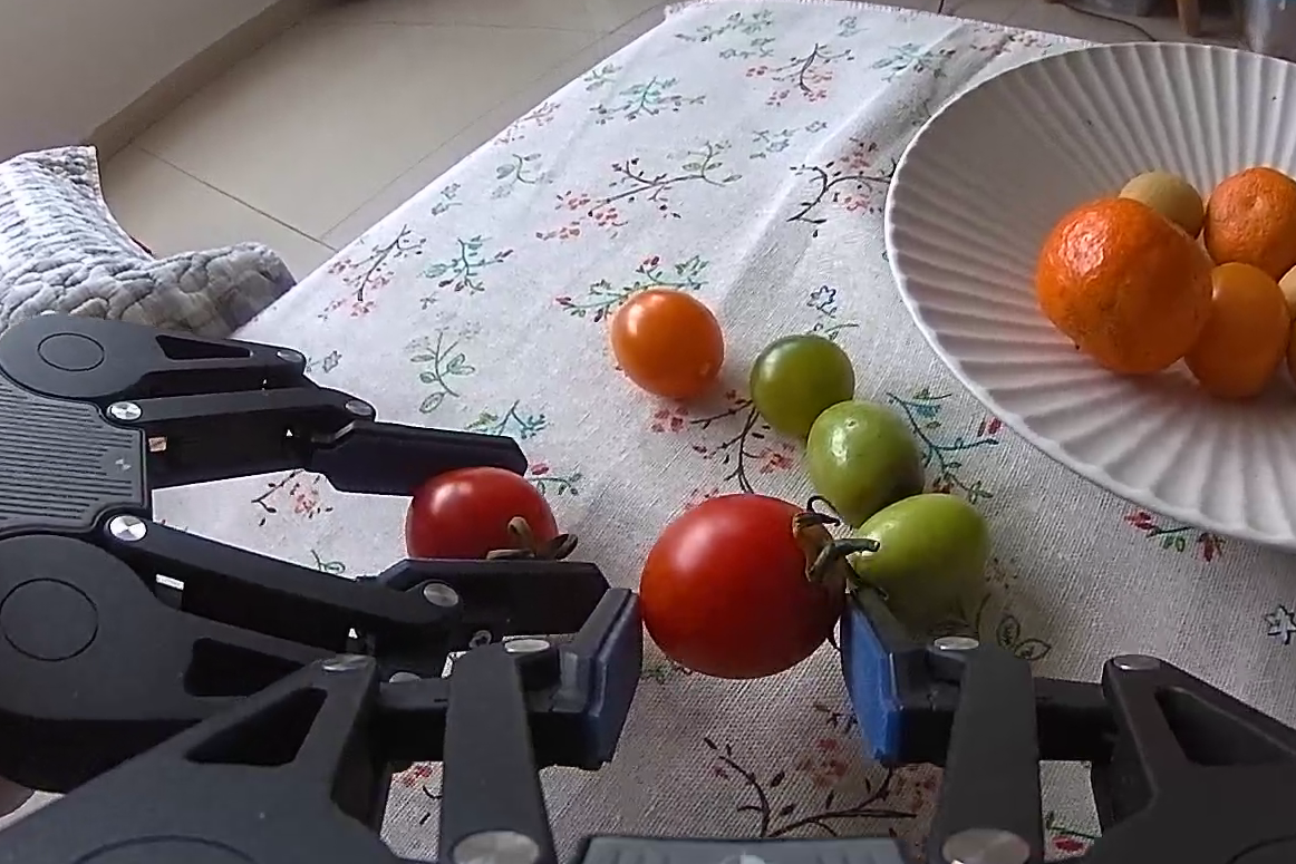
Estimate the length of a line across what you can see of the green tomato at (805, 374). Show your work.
True size ~ 2.7 cm
Endpoints: (760, 414), (837, 347)
Apparent size = sqrt((837 - 760)**2 + (414 - 347)**2) = 102 px
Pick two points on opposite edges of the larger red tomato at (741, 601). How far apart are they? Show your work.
True size ~ 3.1 cm
Endpoints: (689, 511), (781, 670)
Apparent size = sqrt((781 - 689)**2 + (670 - 511)**2) = 184 px
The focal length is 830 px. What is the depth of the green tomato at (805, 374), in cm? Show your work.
Depth = focal length * true size / apparent size = 830 * 2.7 / 102 = 22.0 cm
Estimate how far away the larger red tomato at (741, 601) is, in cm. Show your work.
Depth = focal length * true size / apparent size = 830 * 3.1 / 184 = 14.0 cm
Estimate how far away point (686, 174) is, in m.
0.323
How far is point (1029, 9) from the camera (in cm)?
105.4
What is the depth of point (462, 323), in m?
0.292
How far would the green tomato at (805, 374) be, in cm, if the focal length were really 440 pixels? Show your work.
Depth = focal length * true size / apparent size = 440 * 2.7 / 102 = 11.6 cm
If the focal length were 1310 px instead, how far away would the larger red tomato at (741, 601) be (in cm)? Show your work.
Depth = focal length * true size / apparent size = 1310 * 3.1 / 184 = 22.1 cm
